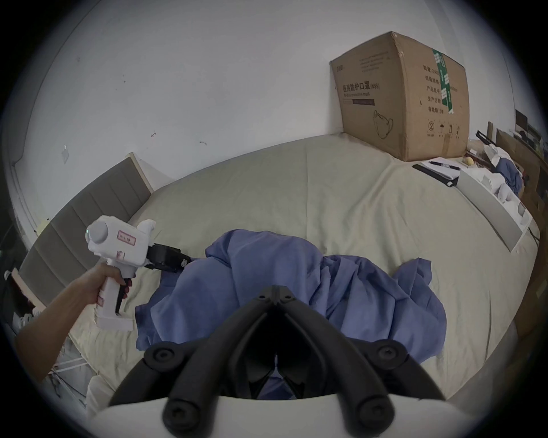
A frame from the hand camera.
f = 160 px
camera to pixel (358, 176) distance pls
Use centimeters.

Around 42.7cm.

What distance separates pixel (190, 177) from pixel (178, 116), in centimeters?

Around 42.8cm.

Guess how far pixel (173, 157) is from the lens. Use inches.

Around 37.9in.

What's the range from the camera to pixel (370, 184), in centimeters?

Around 38.1cm.

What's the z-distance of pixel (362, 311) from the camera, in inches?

Around 5.9in.

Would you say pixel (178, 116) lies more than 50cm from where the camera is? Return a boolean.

True

